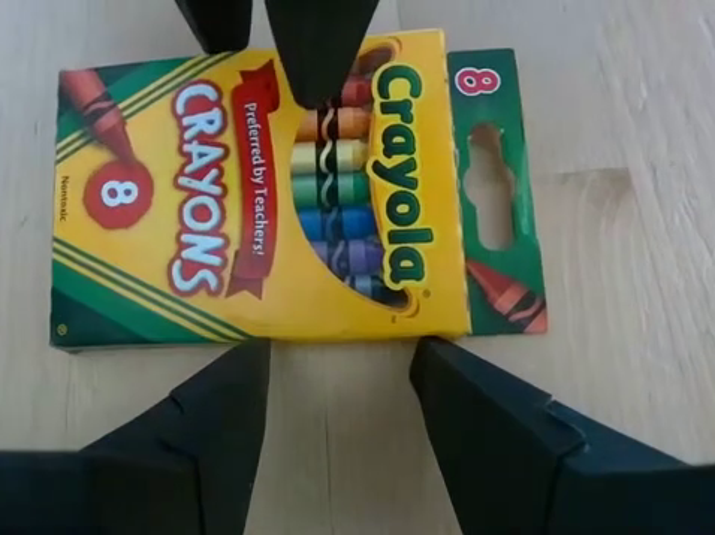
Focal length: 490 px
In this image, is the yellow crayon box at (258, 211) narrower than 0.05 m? No.
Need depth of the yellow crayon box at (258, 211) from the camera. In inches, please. 4.1
